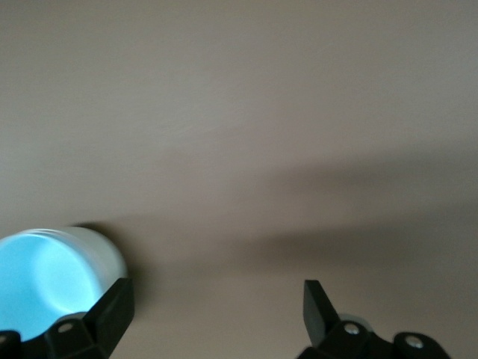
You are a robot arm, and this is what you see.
**Question:** Is the plain white plastic bowl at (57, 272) left or right of the gripper, and by how much? Answer in m. No need to be exact.
**Answer:** From here, 0.18 metres to the left.

**Question:** Along the gripper's pointing direction, how far is the fingertip plane from the plain white plastic bowl? Answer in m. No need to be exact.
**Answer:** 0.14 metres or so.

